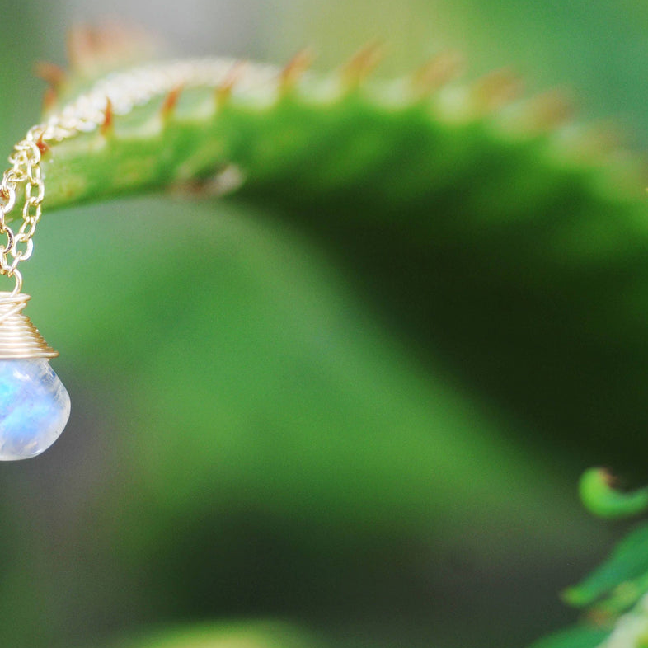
[INFO] spatial distance the pendant at <6, 387> to the spot at <576, 293>: 5.2 cm
[INFO] the gold wire wrap at <6, 333>–the gold chain at <87, 123> distance: 1.9 cm
[INFO] camera depth of the gold wire wrap: 11.4 cm
[INFO] depth gap the gold chain at <87, 123> vs the small oval leaflet at <630, 560>: 2.2 cm
[INFO] dist the spot at <604, 428> to the small oval leaflet at <630, 560>: 4.8 cm
